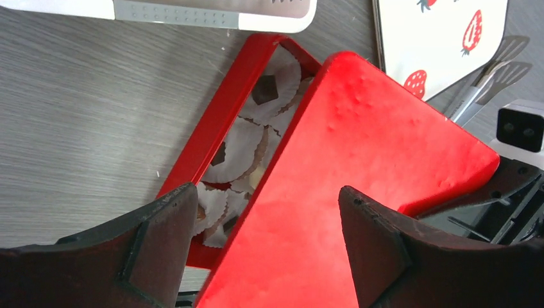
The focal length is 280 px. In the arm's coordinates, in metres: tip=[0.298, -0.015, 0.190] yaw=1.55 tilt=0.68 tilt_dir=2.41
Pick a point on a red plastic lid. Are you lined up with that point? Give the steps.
Red plastic lid: at (369, 140)
Where the gripper would land if lowered straight down: (192, 118)
Gap right in the picture ≈ 0.097 m
Gap up in the picture ≈ 0.005 m (measured parallel to the ground, though from here the point appears below the landing spot)
Picture right, in the arm's axes = (cos(yaw), sin(yaw)) = (cos(1.55), sin(1.55)) = (0.021, 1.000)
Picture up, in the arm's axes = (-sin(yaw), cos(yaw)) = (-1.000, 0.021)
Move = gap right · picture right + gap up · picture up = 0.097 · (0.021, 1.000) + 0.005 · (-1.000, 0.021) = (-0.003, 0.097) m
New position = tip + move = (0.298, -0.015) + (-0.003, 0.097) = (0.295, 0.082) m
Length of the move = √((-0.003)² + 0.097²) = 0.097 m
Lined up (within 0.02 m)? 0.097 ≥ 0.02, so no
